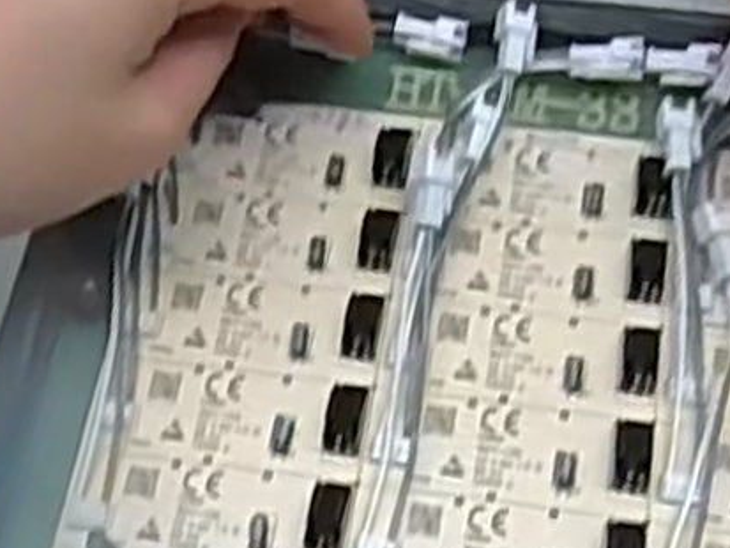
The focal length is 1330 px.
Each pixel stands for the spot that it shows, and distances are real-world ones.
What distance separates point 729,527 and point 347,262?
4.30 inches

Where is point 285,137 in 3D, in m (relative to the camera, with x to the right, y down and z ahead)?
(-0.020, -0.035, 0.346)

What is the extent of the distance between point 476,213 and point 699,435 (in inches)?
3.09

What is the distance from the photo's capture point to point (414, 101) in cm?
35.2

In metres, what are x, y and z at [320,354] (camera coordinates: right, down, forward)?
(-0.010, 0.019, 0.315)

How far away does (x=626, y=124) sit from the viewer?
34.3 centimetres

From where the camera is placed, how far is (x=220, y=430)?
30.8cm

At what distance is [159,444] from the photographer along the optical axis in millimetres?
307

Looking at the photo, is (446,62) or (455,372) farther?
(446,62)

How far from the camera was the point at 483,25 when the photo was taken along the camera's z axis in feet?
1.15

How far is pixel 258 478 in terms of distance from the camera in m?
0.30

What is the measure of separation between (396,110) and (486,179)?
0.106ft

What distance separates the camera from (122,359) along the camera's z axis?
0.32 meters

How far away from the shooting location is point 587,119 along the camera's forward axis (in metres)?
0.35

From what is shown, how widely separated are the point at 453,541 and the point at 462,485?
0.044 ft

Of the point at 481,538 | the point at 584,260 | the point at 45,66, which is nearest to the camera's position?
the point at 45,66

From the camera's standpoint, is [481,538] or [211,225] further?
[211,225]

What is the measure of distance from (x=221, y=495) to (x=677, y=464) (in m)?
0.10

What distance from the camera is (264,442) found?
306mm

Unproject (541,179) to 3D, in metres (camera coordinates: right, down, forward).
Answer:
(0.045, -0.024, 0.337)

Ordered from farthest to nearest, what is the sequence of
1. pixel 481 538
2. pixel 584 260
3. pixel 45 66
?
pixel 584 260 > pixel 481 538 > pixel 45 66
